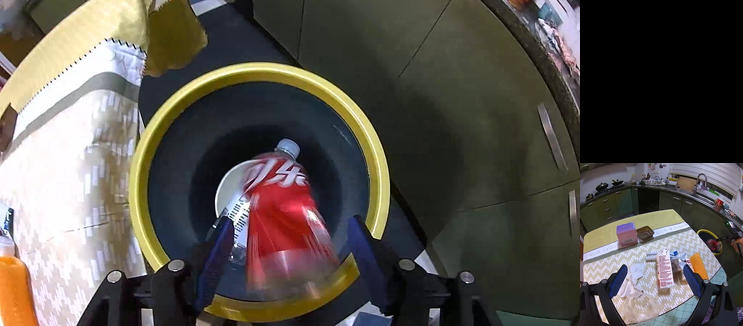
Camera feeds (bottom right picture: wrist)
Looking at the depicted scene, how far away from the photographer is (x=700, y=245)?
0.360 meters

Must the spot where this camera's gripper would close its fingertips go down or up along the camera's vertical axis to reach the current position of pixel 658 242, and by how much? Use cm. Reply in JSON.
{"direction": "up", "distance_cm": 4.5}

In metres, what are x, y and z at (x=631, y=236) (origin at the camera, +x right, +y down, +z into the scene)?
(-0.118, -0.033, 0.292)

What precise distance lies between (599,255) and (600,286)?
0.300 metres

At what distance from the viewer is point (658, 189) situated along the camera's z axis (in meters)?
0.971

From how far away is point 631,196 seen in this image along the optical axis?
1477 millimetres

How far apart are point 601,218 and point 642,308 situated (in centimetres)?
181.3

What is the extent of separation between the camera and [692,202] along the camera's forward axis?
79.4cm

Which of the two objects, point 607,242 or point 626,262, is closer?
point 626,262

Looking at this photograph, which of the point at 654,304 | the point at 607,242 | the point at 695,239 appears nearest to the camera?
the point at 654,304

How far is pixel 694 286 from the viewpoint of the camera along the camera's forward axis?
0.248ft

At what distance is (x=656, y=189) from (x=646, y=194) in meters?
0.298

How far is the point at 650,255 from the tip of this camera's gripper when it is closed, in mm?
143

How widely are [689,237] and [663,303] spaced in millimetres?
328

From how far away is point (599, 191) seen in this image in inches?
38.70

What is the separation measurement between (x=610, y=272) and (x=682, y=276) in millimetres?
254

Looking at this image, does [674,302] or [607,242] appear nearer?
[674,302]

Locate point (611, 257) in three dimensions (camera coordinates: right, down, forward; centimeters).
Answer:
(-20.5, 5.4, 26.7)

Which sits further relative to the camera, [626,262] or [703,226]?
[703,226]

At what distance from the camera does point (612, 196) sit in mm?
1131

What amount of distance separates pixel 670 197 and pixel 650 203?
0.474 m

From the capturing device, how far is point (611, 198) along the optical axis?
1.143 meters

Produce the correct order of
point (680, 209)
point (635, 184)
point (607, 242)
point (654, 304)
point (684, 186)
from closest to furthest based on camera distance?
point (654, 304) < point (607, 242) < point (680, 209) < point (684, 186) < point (635, 184)

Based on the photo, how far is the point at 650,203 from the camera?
126.8cm

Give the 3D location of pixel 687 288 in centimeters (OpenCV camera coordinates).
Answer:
(9.5, 15.2, 22.5)

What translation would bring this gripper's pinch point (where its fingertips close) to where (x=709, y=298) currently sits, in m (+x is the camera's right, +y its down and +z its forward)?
(0.056, 0.013, -0.083)

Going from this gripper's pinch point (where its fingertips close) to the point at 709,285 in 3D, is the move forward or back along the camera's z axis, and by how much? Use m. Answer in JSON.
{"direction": "back", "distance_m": 0.065}
